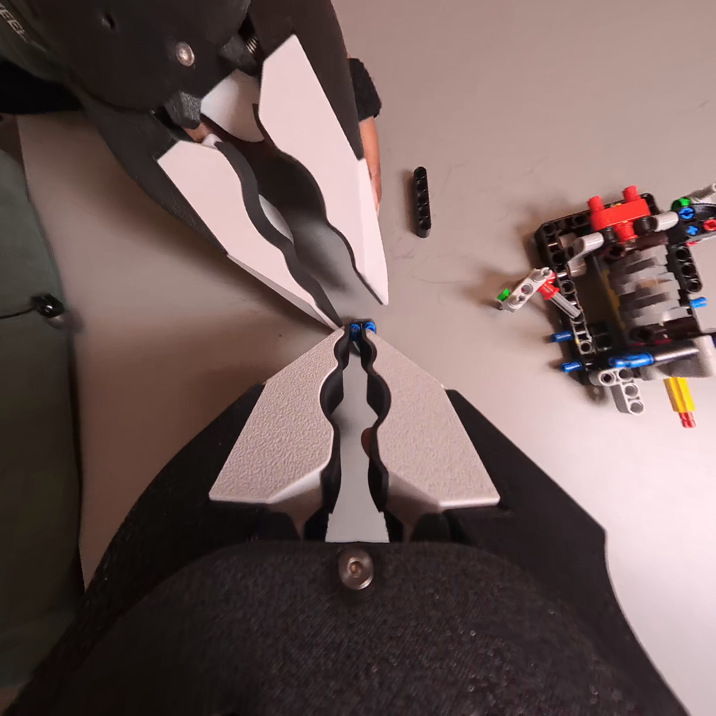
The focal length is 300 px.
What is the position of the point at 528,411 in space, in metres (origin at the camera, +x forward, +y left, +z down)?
(0.162, -0.092, 0.029)

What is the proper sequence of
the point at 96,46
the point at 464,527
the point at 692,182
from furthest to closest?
the point at 692,182
the point at 96,46
the point at 464,527

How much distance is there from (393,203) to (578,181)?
103 mm

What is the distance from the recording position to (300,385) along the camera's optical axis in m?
0.096

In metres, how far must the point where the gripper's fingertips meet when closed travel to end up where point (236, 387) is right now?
0.088

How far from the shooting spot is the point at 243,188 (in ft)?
0.403

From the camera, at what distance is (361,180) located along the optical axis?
0.395ft

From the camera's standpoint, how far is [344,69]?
0.102 meters

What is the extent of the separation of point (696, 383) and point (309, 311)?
0.200 m

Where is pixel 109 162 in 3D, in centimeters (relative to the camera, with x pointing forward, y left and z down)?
(21.3, 17.7, -13.9)

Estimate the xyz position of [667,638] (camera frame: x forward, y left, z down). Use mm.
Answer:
(144, -149, 135)

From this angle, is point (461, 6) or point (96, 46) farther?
point (461, 6)

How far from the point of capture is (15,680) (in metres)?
0.167

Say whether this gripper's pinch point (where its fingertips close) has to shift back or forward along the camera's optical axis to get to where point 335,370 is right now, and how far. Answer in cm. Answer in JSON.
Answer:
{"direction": "back", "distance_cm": 5.0}

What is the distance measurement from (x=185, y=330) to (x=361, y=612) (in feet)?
0.639

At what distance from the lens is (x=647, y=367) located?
0.443 ft

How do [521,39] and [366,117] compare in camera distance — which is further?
[521,39]

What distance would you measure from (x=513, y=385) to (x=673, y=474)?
0.085 meters

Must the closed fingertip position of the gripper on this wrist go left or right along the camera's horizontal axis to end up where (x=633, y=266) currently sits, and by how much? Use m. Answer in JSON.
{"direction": "right", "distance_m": 0.124}

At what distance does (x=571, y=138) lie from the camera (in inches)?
6.72

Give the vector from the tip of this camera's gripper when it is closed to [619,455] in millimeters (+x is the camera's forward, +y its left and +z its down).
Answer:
(1, -134, 64)

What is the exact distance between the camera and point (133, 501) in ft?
0.617

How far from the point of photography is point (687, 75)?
0.165 m

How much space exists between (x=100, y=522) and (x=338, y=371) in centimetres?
20.4

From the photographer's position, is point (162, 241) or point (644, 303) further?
point (162, 241)

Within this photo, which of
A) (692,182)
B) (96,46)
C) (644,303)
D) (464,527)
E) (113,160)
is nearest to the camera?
(464,527)

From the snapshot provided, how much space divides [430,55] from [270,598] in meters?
0.272
